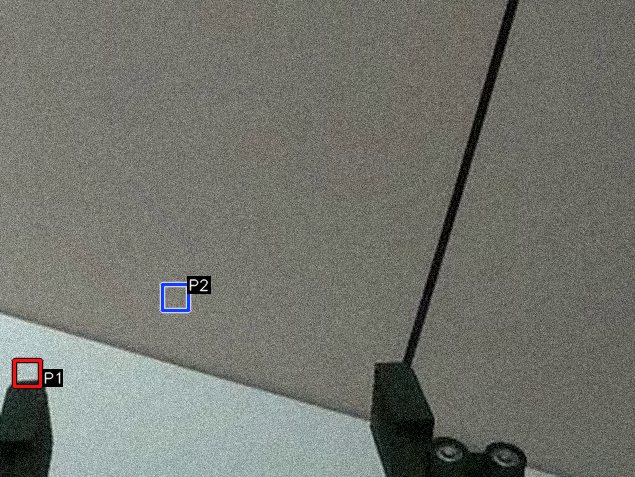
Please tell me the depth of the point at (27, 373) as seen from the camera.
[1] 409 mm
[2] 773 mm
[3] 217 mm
[1]

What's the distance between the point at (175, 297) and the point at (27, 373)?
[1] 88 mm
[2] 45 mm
[1]

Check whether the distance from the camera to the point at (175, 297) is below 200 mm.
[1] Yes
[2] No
[2]

